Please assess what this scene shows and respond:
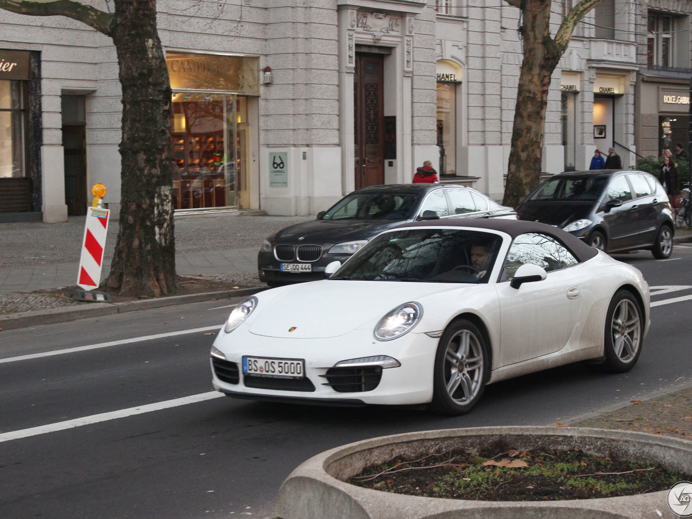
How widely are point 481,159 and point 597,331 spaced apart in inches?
1075

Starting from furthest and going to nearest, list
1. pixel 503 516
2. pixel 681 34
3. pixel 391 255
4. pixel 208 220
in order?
pixel 681 34, pixel 208 220, pixel 391 255, pixel 503 516

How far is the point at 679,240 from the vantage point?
918 inches

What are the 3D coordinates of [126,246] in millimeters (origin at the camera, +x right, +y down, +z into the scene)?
(-2956, -174, 13676)

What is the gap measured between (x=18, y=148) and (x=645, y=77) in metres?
28.4

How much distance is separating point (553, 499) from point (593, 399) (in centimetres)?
354

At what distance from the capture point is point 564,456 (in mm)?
4415

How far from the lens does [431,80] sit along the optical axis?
3181 cm

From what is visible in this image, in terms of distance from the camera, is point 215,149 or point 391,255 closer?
point 391,255

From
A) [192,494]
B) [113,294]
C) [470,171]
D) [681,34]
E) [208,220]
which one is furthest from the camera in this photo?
[681,34]

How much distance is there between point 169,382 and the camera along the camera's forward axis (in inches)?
323

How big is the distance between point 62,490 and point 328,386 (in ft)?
5.86

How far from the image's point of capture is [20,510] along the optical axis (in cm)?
503

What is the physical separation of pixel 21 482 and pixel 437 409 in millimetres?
2627

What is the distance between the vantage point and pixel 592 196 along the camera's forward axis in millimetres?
17897

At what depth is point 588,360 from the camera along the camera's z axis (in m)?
8.07

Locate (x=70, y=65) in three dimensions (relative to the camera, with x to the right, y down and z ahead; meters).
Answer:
(-6.61, -4.66, 24.36)

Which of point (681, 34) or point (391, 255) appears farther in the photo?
point (681, 34)

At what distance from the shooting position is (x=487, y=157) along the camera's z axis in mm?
34856

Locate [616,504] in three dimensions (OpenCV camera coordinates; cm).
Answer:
(91, 83, 340)

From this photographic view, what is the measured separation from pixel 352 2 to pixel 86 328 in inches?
735

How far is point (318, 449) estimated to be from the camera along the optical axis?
6.07m

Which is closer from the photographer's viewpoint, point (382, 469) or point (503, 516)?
point (503, 516)
